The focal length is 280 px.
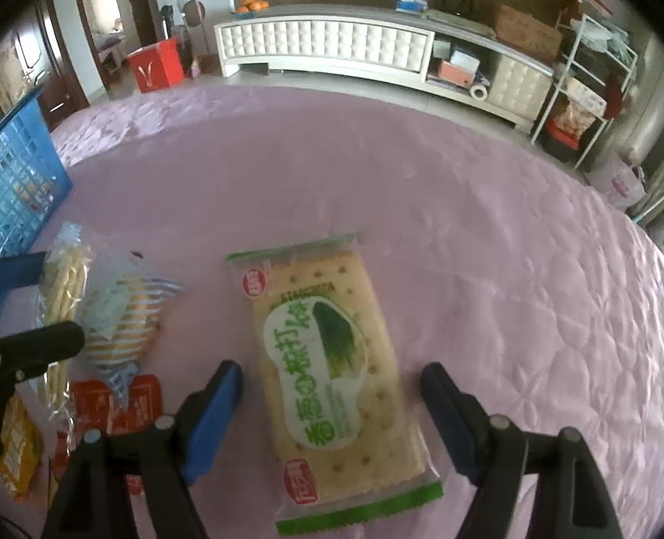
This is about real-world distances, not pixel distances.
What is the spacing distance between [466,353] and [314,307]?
0.244 feet

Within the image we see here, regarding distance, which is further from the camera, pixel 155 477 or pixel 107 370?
pixel 107 370

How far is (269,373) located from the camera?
0.332ft

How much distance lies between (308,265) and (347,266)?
18 mm

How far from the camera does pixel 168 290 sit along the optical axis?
126 millimetres

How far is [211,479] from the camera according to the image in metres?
0.087

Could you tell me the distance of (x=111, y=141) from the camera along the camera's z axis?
225 millimetres

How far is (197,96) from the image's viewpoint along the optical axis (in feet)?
0.841

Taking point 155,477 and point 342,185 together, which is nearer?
point 155,477

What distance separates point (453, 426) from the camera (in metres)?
0.074

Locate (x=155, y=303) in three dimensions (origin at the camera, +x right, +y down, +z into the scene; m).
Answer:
(-0.086, 0.015, 0.117)

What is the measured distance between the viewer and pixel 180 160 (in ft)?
0.620

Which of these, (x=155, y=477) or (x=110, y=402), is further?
(x=110, y=402)

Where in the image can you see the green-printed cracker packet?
(330, 369)

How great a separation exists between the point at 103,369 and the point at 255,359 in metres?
0.080

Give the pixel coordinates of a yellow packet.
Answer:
(16,446)

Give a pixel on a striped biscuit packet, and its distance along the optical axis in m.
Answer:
(121, 327), 0.101 m

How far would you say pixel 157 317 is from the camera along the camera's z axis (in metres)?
0.119

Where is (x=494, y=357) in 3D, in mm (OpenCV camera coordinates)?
(80, 42, 114)

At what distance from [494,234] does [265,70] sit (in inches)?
65.43
